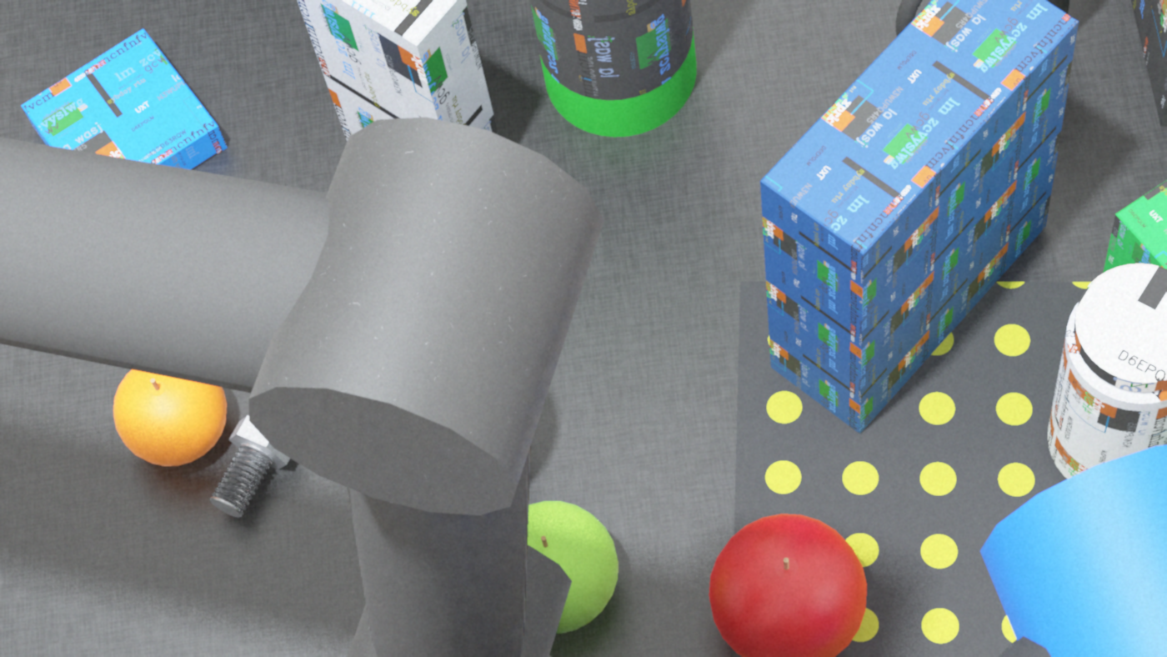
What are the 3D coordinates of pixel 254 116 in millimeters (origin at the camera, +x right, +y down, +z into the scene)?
(-191, -123, 1421)

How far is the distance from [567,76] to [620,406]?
186mm

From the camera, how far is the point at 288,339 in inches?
28.18

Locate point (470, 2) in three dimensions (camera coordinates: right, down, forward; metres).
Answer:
(-0.067, -0.192, 1.442)

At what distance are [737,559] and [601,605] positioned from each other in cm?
7.8

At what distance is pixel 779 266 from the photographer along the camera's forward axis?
1199 millimetres

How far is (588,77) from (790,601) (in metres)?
0.33

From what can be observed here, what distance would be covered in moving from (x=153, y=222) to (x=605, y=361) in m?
0.61

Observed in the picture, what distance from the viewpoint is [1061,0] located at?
1.34m

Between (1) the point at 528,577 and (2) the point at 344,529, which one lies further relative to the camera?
(2) the point at 344,529

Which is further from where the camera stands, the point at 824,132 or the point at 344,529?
the point at 344,529

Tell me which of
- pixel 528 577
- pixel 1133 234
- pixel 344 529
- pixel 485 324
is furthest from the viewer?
pixel 344 529

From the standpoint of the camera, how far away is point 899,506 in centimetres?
127.7

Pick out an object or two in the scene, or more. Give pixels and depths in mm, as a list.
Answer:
- box (913, 197): 1124 mm

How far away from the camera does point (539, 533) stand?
1224 millimetres

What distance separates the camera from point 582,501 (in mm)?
1296

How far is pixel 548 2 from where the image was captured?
1.29m

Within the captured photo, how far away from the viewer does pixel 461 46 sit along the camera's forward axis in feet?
4.14
